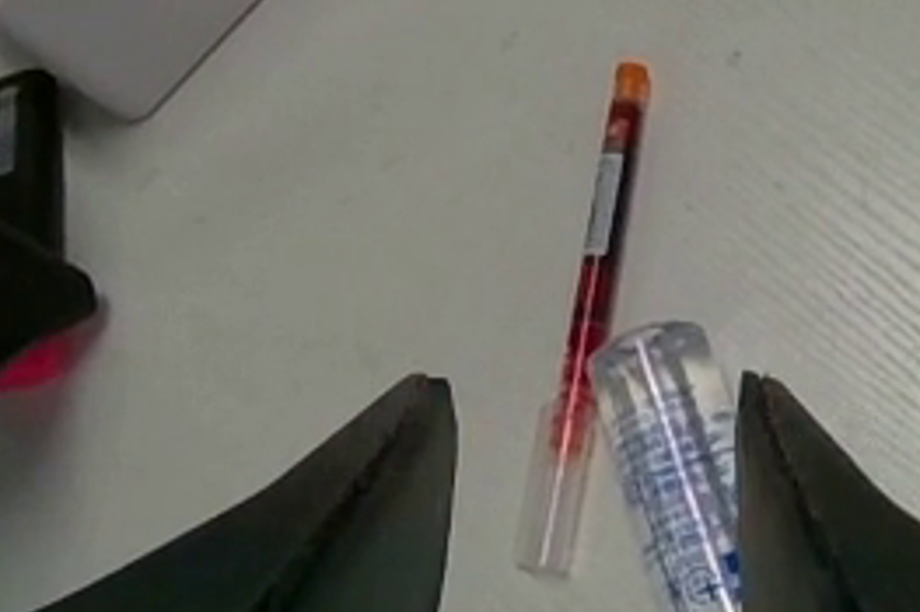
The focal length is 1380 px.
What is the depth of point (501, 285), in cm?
38.4
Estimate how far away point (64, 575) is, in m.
0.39
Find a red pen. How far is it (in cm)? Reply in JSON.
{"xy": [568, 421], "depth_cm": 36.0}
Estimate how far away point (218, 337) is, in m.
0.40
